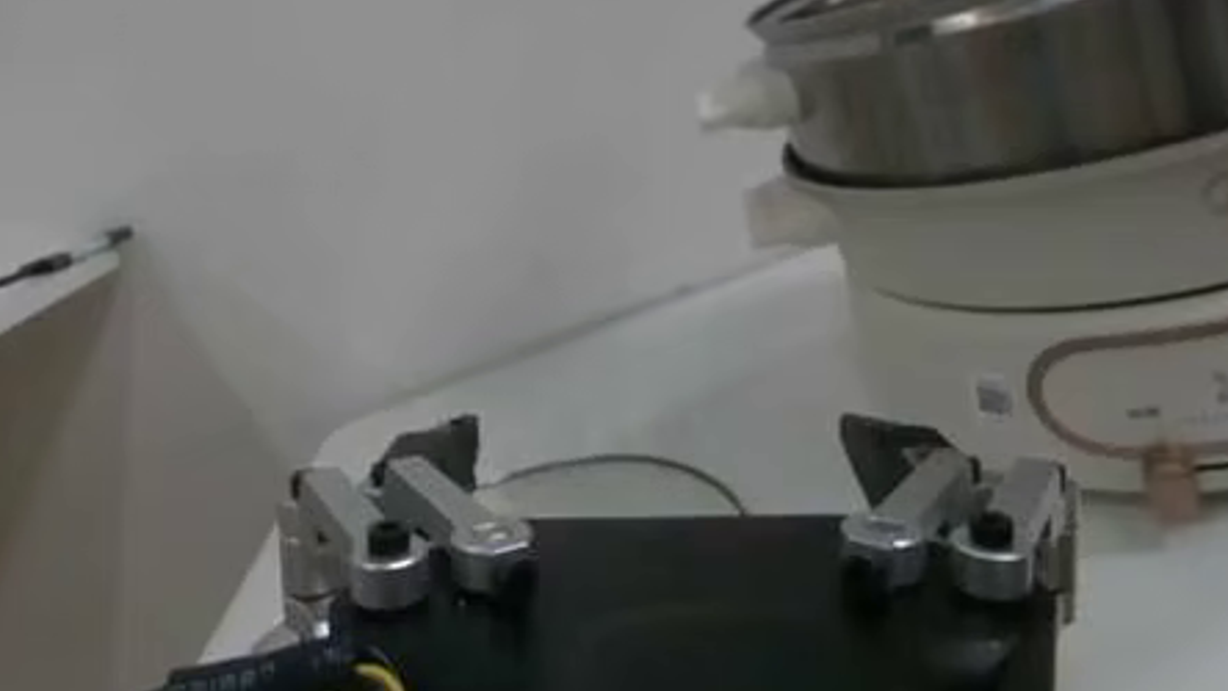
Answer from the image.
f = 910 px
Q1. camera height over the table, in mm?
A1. ~265 millimetres

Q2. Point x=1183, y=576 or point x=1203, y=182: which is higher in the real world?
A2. Point x=1203, y=182

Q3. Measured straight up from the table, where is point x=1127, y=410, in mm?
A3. ~55 millimetres

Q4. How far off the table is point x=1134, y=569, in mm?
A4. ~0 millimetres

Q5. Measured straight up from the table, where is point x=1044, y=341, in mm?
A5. ~84 millimetres

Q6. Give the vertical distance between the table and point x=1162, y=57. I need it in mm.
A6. ~181 millimetres

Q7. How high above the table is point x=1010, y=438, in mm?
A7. ~40 millimetres

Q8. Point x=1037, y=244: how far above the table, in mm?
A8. ~123 millimetres

